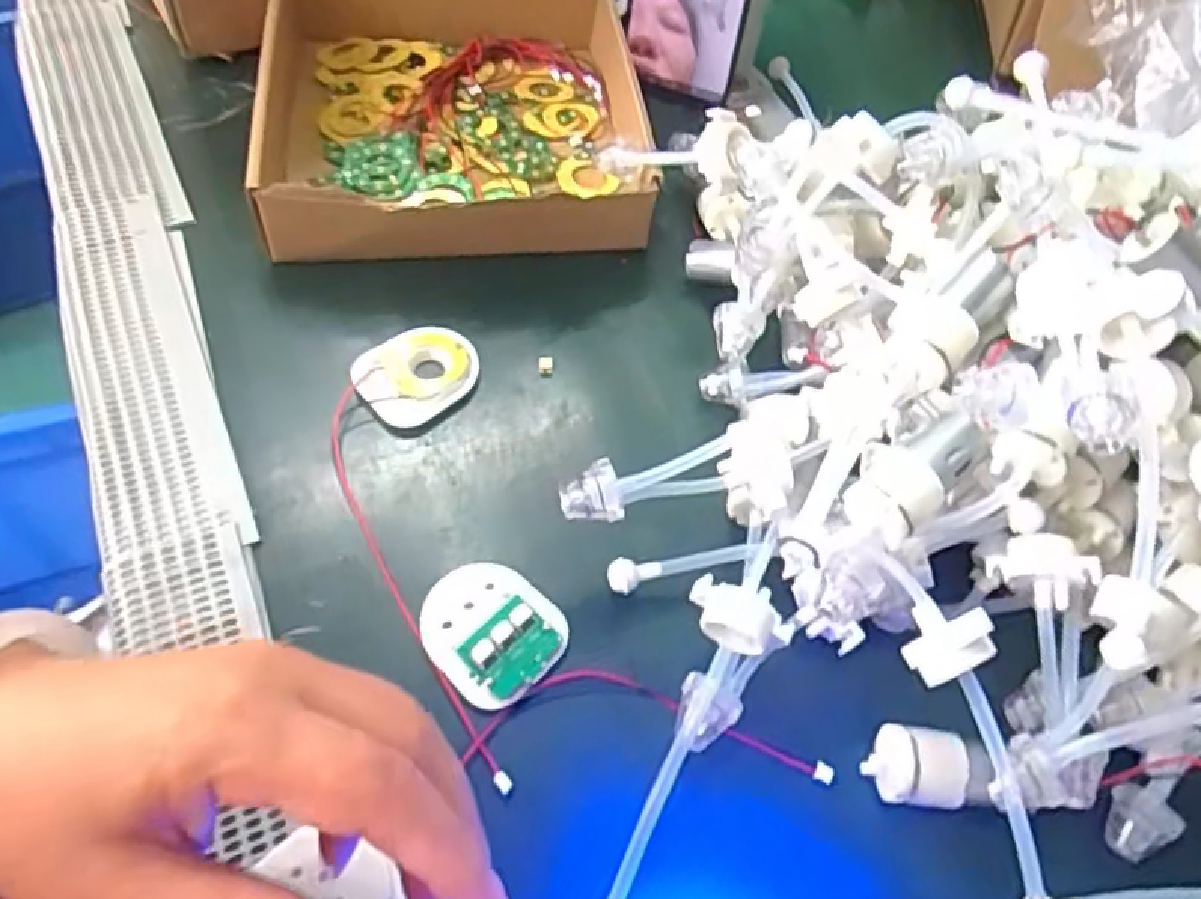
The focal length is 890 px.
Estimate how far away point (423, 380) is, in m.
0.43
